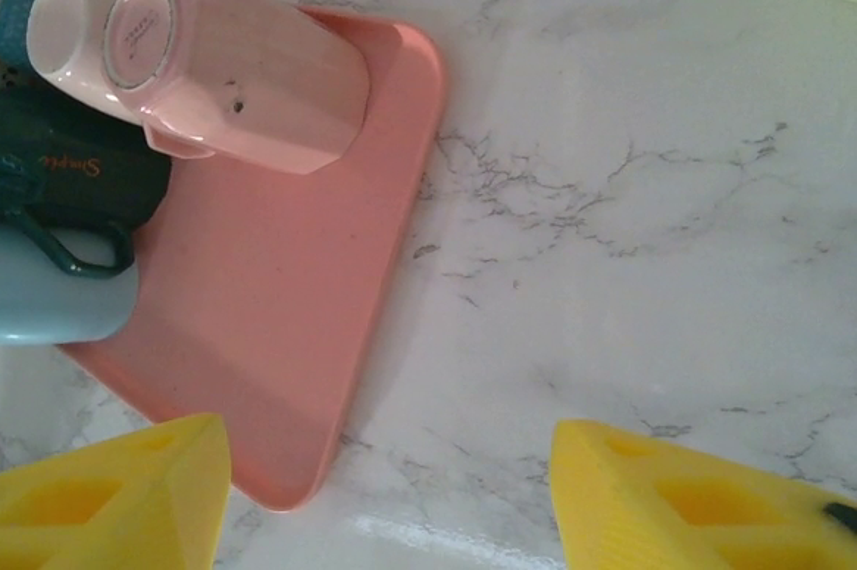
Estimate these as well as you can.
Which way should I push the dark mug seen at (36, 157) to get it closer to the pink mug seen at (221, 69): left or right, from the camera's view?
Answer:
Right.
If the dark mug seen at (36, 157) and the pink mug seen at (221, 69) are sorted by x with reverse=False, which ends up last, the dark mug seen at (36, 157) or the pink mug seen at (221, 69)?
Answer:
The pink mug.
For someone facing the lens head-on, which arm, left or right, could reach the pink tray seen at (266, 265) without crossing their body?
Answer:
Right.
